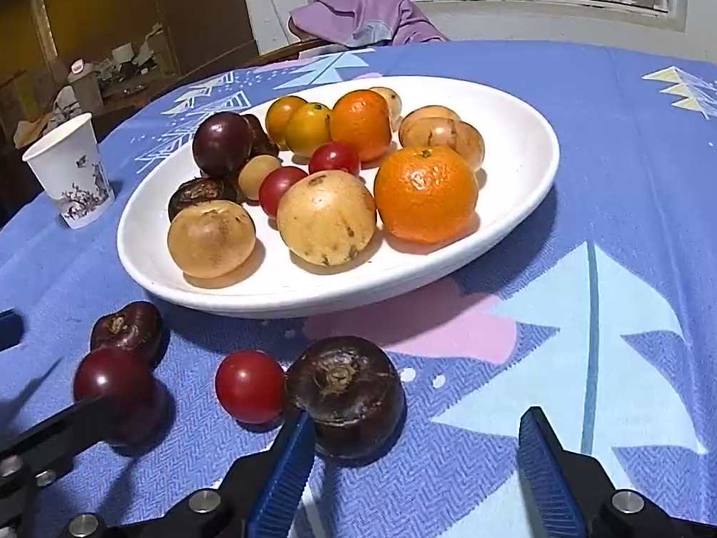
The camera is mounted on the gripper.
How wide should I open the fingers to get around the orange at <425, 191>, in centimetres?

About 4.4 centimetres.

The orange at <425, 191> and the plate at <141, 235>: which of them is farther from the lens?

The plate.

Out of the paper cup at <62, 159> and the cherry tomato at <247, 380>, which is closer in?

The cherry tomato.

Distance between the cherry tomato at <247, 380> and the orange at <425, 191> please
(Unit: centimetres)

About 10.3 centimetres.

